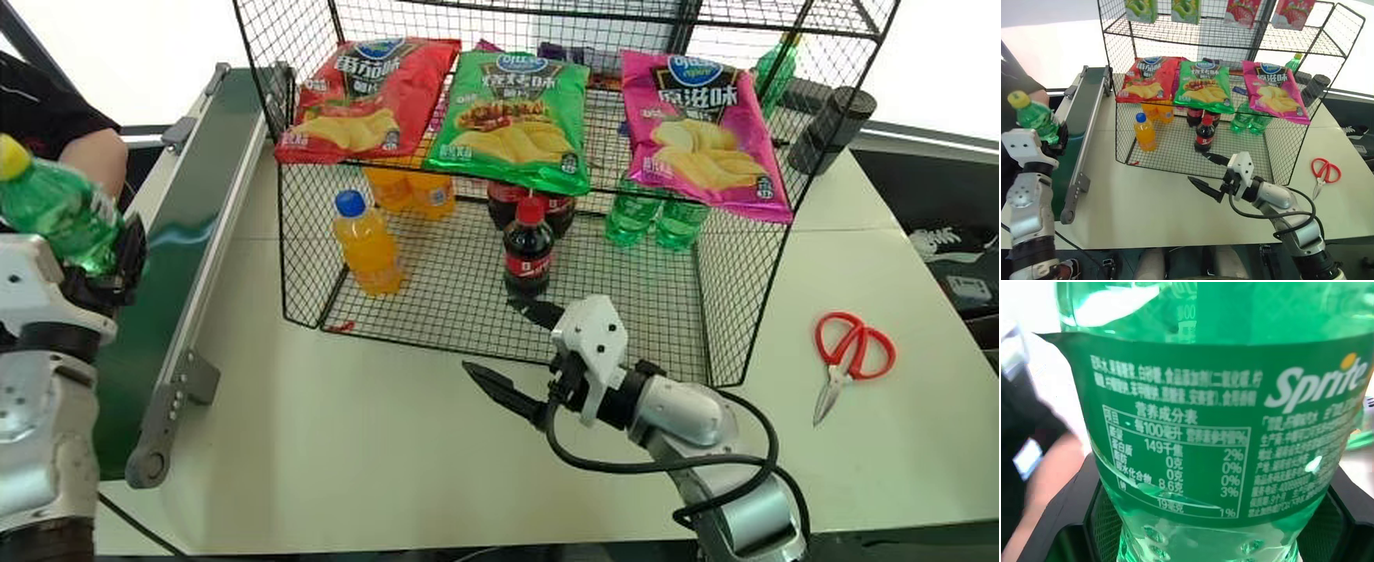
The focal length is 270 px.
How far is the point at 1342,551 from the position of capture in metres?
0.064

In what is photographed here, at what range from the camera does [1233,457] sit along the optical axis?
6.1 cm

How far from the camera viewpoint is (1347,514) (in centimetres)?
6.3

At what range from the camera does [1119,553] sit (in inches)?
3.03

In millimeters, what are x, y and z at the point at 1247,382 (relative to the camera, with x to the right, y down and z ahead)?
(12, -8, 54)

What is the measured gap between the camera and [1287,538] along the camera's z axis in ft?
0.223

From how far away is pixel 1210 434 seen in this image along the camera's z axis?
0.059 meters

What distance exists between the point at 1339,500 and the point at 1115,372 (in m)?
0.060

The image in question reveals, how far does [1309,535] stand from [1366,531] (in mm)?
18

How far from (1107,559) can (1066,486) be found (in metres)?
0.022

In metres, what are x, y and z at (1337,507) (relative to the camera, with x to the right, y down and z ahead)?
(0.035, 0.020, 0.065)

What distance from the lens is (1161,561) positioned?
6.7 cm

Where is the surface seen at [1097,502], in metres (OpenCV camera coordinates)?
(-0.022, 0.020, 0.065)

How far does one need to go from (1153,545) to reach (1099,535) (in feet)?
0.043

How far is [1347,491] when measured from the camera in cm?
6.7

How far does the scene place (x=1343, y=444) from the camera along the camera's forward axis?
0.065 m

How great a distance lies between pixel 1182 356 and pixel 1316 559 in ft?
0.207

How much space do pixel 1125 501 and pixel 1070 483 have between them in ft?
0.059
